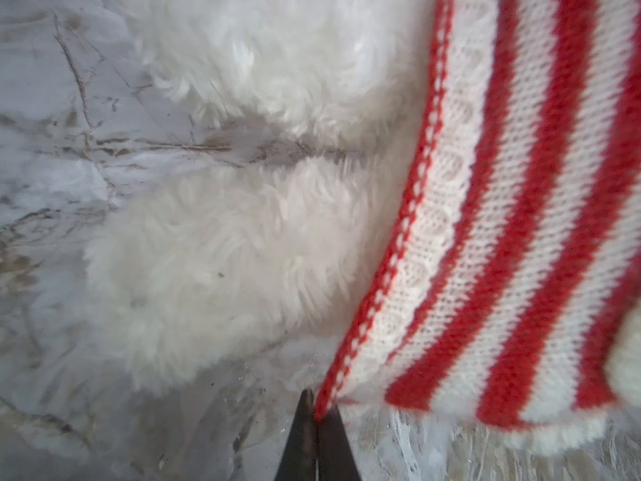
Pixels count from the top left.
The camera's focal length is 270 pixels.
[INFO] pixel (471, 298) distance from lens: 2.8 inches.
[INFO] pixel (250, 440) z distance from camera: 5.2 inches.
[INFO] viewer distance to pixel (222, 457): 4.9 inches.
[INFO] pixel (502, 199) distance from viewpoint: 2.6 inches.
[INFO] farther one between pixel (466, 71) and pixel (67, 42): Pixel (67, 42).
